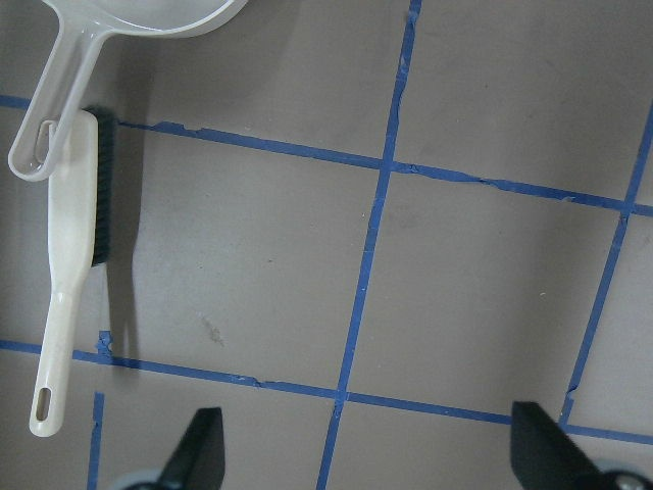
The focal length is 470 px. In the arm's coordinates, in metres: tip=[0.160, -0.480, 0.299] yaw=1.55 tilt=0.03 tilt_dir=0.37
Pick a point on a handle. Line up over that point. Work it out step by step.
Handle: at (35, 153)
Going straight down, the gripper lands at: (338, 261)
Offset right in the image ≈ -0.233 m
Offset up in the image ≈ 0.105 m
Image right, in the arm's axes = (cos(yaw), sin(yaw)) = (cos(1.55), sin(1.55)) = (0.021, 1.000)
Image up, in the arm's axes = (-sin(yaw), cos(yaw)) = (-1.000, 0.021)
Move = offset right × image right + offset up × image up = -0.233 × (0.021, 1.000) + 0.105 × (-1.000, 0.021) = (-0.110, -0.231) m
Target = tip + move = (0.160, -0.480) + (-0.110, -0.231) = (0.050, -0.711) m
Distance to move = √((-0.110)² + (-0.231)²) = 0.256 m
Already lined up (within 0.02 m)? 0.256 ≥ 0.02, so no
